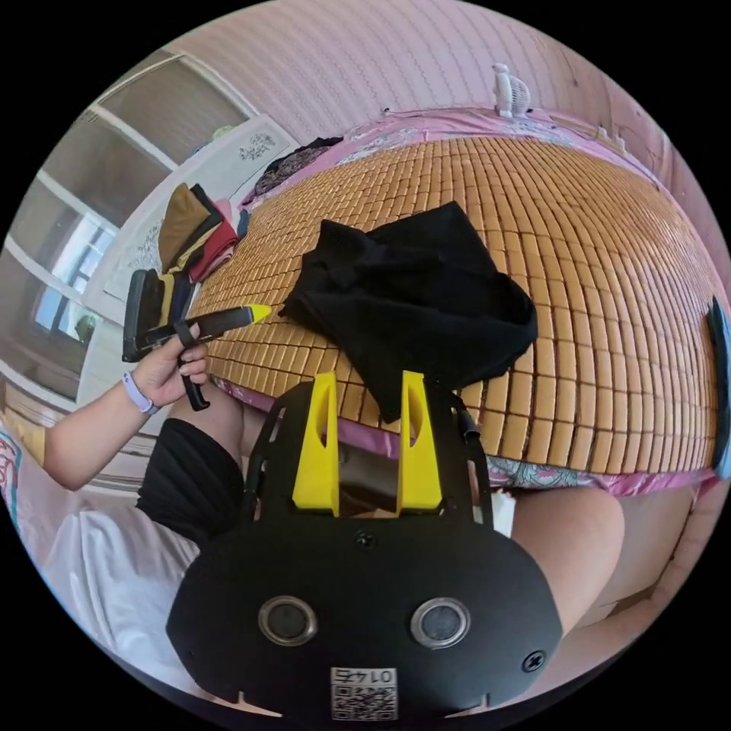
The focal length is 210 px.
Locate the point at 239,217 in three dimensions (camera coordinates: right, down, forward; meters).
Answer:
(-0.539, -0.658, 0.671)

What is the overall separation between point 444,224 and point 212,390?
1.769 feet

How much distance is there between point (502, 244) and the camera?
217 millimetres

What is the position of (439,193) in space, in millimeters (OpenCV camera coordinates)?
(137, -331, 301)

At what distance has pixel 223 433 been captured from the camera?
362 millimetres

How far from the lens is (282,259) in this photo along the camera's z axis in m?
0.42

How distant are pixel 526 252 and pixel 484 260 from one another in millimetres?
65

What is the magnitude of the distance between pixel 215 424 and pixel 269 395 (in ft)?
0.59

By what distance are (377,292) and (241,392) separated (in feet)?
0.98

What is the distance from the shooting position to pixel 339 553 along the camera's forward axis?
0.133 feet

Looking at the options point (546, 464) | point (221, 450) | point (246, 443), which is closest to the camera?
point (546, 464)

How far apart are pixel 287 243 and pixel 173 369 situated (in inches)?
15.66

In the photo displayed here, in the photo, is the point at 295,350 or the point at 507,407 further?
the point at 295,350

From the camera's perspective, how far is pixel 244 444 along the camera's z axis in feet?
1.46

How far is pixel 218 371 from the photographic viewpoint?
0.39m

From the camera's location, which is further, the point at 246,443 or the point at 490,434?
the point at 246,443

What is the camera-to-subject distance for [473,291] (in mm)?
208

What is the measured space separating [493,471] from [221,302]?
2.247ft

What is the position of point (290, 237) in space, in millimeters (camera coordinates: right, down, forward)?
(-189, -337, 453)

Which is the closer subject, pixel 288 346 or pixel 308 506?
pixel 308 506

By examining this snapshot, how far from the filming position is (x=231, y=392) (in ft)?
1.29

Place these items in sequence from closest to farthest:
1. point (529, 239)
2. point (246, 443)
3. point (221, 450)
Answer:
point (529, 239) → point (221, 450) → point (246, 443)

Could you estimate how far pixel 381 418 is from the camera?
8.61 inches
